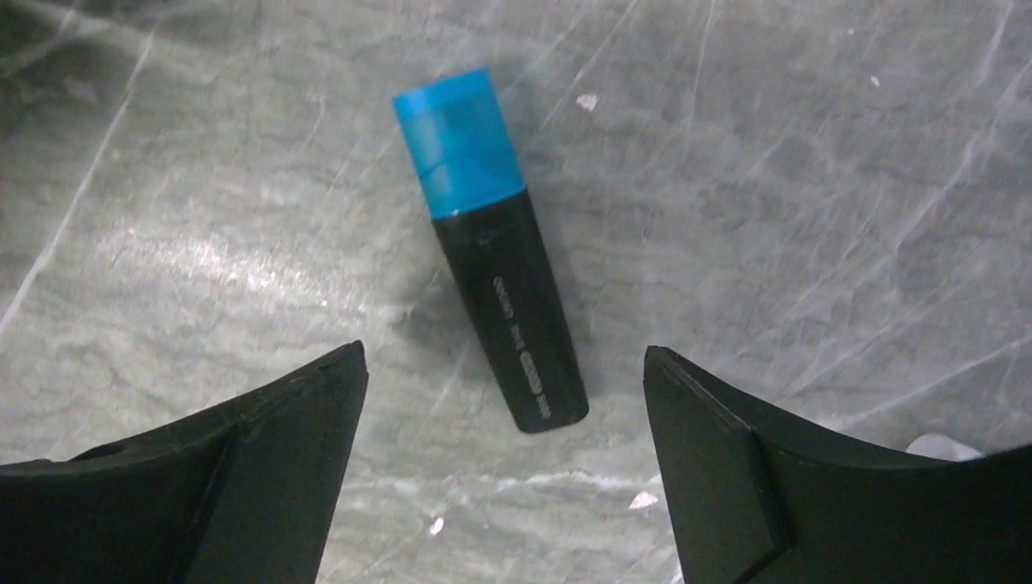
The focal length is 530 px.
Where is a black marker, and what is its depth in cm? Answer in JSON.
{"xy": [449, 114], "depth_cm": 13.0}
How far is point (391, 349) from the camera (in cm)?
16.9
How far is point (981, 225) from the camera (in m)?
0.150
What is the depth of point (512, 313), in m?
0.148
